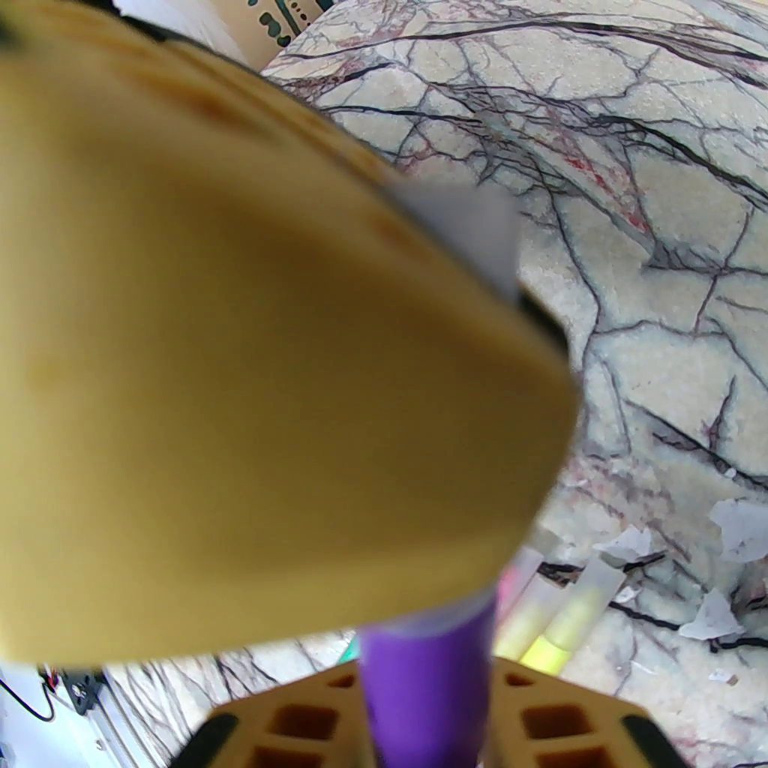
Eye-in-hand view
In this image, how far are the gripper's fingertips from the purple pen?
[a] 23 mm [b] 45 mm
b
